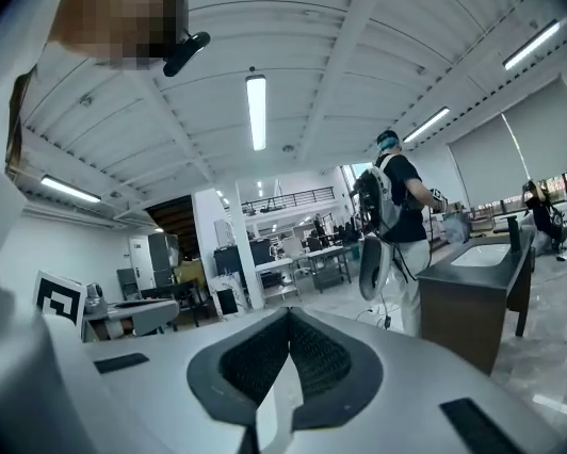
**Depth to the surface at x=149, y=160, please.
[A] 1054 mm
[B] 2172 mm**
B

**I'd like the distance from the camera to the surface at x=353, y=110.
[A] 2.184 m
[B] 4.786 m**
A

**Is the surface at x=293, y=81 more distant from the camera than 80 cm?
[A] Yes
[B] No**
A

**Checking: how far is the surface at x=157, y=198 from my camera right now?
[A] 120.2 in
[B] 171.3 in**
A

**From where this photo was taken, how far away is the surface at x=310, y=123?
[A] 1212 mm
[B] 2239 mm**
B

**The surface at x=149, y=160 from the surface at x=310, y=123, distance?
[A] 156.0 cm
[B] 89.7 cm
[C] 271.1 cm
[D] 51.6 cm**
C

